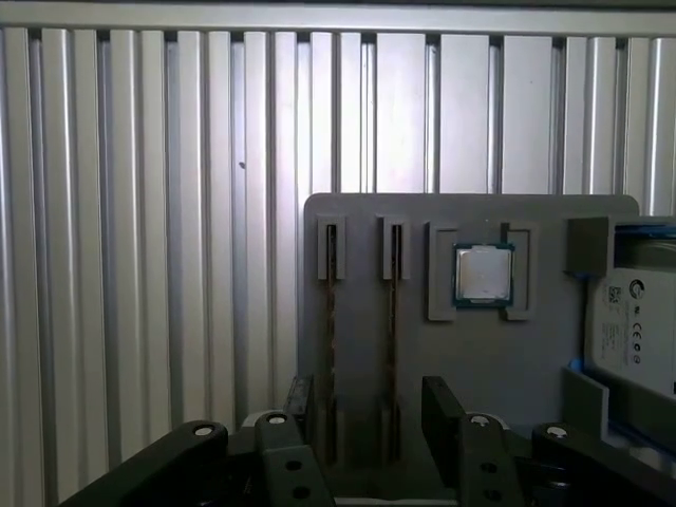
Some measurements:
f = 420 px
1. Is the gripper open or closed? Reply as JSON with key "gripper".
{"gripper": "open"}
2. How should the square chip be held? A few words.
Gently, by its edges
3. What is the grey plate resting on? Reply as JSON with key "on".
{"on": "ridged silver metal surface"}
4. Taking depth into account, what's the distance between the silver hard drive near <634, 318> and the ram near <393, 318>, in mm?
around 126 millimeters
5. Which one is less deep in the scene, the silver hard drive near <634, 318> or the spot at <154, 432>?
the silver hard drive near <634, 318>
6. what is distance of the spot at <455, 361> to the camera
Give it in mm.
around 256 millimeters
